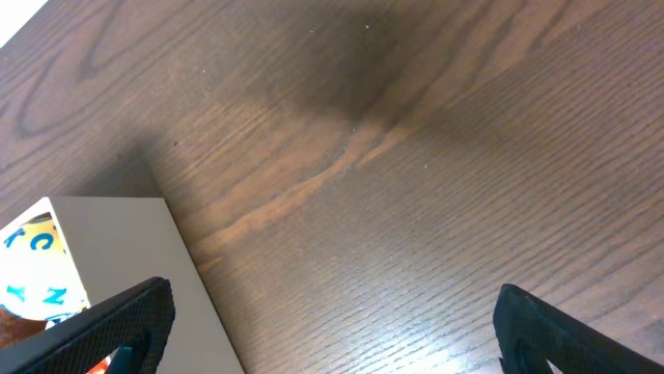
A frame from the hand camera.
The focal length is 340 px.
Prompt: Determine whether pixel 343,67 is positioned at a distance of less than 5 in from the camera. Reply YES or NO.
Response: NO

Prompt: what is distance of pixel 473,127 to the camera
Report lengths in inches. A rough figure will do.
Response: 9 in

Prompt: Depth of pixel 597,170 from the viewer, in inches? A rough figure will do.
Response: 8 in

